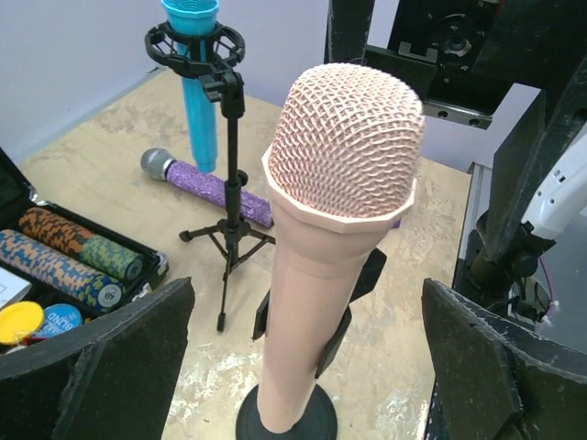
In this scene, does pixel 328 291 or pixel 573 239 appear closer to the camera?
pixel 328 291

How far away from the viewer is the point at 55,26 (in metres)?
0.668

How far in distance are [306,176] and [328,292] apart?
0.055 m

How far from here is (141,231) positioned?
1.949ft

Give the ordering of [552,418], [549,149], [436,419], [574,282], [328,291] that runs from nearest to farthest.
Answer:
[552,418] < [328,291] < [549,149] < [436,419] < [574,282]

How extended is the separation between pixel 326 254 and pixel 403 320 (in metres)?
0.447

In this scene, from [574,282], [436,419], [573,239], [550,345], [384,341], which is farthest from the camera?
[573,239]

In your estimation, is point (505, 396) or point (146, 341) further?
point (146, 341)

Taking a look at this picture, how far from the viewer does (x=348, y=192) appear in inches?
4.32

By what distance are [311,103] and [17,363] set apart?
0.286ft

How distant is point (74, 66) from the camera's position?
728 millimetres

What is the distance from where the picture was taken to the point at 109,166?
68.0 centimetres

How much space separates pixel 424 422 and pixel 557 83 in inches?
15.83

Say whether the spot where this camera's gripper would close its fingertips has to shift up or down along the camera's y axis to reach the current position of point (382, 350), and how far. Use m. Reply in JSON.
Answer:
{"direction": "down", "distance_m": 0.143}

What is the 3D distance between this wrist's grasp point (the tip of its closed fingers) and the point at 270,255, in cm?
44.0

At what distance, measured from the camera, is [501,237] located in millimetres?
198

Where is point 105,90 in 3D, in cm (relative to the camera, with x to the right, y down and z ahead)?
(-36.8, -25.5, 80.6)

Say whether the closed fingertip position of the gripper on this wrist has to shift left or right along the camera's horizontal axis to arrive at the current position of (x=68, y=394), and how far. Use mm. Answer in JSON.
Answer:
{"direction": "left", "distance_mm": 48}

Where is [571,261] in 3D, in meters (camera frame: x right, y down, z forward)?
(0.470, 0.070, 0.622)

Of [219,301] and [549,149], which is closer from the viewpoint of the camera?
[549,149]

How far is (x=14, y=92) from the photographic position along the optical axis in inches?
25.52

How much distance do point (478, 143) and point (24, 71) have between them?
79.5 centimetres

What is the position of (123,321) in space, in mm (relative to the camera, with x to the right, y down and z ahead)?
(-43, 26, 103)

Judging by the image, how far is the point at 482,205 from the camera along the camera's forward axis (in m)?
0.704

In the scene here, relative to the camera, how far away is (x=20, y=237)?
51.1 cm

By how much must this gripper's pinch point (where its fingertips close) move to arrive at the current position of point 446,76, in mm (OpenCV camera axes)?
(85, -110, 77)
